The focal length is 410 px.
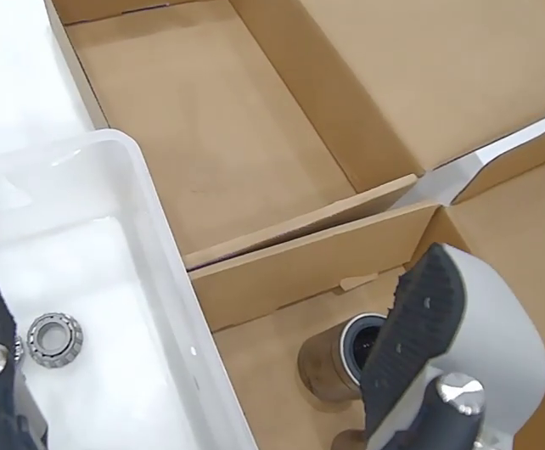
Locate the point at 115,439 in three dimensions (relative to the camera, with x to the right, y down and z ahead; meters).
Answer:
(-0.105, 0.145, 0.253)

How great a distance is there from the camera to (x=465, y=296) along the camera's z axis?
0.297 feet

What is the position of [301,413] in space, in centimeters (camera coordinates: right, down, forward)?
(2.0, 13.5, 29.3)

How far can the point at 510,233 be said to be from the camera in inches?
12.00

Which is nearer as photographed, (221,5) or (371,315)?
(371,315)

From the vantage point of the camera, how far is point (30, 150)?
8.84 inches

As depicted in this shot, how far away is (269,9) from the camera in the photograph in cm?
41.6

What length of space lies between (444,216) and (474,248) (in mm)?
30

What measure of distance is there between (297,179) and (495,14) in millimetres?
232

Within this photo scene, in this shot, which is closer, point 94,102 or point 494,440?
point 494,440

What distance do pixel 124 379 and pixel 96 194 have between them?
137 mm

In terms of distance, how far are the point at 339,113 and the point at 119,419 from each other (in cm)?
30.9

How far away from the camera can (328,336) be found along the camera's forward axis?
0.888 feet

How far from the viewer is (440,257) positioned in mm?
103

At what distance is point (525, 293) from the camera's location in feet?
0.966

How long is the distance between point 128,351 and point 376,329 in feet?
0.562

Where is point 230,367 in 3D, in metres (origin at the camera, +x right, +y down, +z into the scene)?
(-0.032, 0.104, 0.294)

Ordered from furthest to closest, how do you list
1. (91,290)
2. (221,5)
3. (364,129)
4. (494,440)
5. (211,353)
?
(221,5)
(364,129)
(91,290)
(211,353)
(494,440)

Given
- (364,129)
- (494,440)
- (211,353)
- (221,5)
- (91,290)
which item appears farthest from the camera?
(221,5)

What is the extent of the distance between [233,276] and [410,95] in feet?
0.716

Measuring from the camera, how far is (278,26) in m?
0.412

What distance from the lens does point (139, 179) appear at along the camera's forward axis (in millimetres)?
237
